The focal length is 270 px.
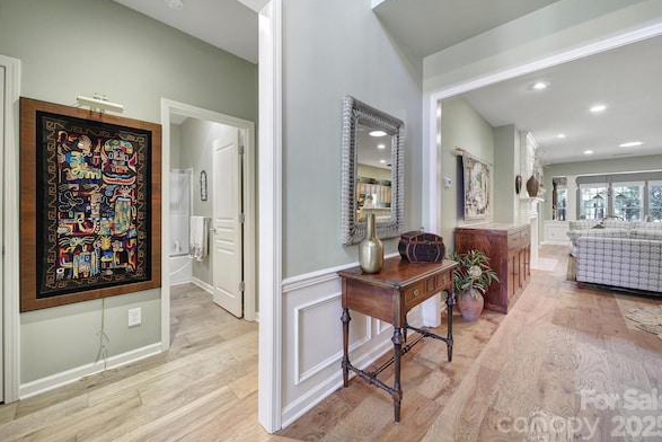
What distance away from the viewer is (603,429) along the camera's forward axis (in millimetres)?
1381

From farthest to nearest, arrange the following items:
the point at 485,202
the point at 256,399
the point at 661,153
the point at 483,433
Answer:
the point at 661,153
the point at 485,202
the point at 256,399
the point at 483,433

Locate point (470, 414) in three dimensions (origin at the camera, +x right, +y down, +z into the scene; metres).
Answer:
(0.78, 1.07, 1.49)

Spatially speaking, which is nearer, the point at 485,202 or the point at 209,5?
the point at 209,5

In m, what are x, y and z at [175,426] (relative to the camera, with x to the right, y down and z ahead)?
(-0.82, 1.09, 1.46)

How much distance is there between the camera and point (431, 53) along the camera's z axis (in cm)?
242

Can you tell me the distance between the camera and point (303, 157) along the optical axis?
4.88 feet

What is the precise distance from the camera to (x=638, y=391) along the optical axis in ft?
5.37

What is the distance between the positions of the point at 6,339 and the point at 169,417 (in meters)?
1.09

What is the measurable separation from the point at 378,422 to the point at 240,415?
2.50 ft

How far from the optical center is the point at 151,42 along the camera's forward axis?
6.83 ft

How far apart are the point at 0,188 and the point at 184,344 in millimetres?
1596

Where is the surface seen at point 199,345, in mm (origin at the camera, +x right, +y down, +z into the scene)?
(-1111, 1051, 2311)

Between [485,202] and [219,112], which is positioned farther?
[485,202]

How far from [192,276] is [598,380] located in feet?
15.6

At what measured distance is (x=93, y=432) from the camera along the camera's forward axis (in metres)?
1.43

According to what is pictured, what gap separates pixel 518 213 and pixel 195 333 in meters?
5.13

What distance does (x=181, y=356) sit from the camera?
84.7 inches

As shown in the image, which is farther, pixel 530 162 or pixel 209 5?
pixel 530 162

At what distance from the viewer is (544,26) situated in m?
1.85

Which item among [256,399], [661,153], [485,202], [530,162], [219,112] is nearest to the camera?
[256,399]

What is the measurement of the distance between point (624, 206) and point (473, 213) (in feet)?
25.1

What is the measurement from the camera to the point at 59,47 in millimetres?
1719
